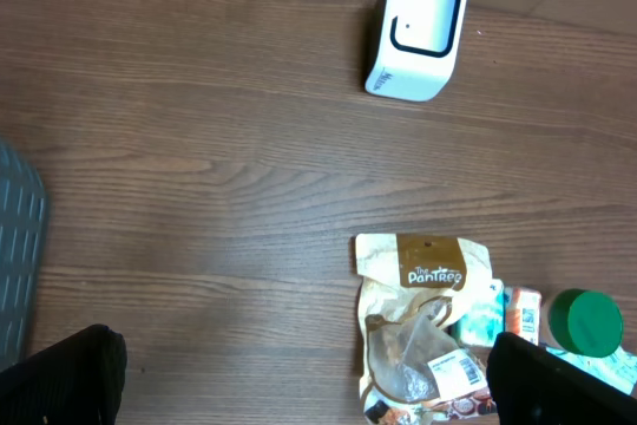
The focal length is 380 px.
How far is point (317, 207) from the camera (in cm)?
43.5
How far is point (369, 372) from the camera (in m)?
0.385
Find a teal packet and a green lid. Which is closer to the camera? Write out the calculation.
Teal packet: at (478, 329), depth ≈ 41.7 cm
Green lid: at (585, 312), depth ≈ 37.9 cm
Depths: 37.9 < 41.7
Answer: green lid
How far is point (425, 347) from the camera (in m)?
0.387
